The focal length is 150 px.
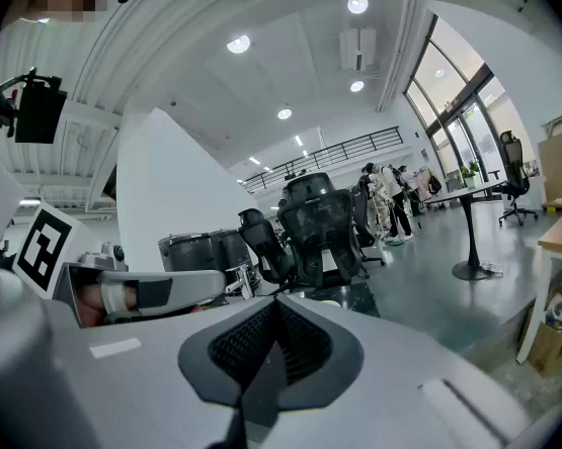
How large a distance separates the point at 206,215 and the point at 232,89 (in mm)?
4114

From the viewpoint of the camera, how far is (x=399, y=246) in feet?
7.173

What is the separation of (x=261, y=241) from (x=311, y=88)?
5577 millimetres

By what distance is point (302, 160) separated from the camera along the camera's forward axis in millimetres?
5805

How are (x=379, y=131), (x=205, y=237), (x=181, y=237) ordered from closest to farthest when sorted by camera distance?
(x=181, y=237), (x=205, y=237), (x=379, y=131)

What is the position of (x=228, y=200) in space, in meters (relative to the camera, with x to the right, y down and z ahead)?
(-1.090, -0.492, 3.047)

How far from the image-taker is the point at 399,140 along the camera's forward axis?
14.064 feet

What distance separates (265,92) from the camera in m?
3.955

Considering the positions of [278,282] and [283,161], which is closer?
[278,282]

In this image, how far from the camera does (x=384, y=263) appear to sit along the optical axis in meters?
1.758

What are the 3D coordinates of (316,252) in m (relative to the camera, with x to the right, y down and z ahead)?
(0.249, 0.196, 1.053)

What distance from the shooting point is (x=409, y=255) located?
5.670 feet

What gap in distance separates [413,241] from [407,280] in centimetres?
137.7

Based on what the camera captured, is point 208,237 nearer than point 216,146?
Yes

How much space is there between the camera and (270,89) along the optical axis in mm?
3899

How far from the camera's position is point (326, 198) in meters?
0.916

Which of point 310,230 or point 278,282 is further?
point 278,282

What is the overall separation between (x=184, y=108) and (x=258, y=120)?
2499mm

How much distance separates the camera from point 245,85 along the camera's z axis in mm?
3562

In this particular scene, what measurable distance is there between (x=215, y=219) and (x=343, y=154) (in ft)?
16.221

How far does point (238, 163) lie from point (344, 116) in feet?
15.130

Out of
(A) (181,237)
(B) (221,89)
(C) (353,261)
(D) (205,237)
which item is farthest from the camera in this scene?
(B) (221,89)

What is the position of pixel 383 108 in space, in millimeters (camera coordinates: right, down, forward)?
(3876, -4367, 4301)
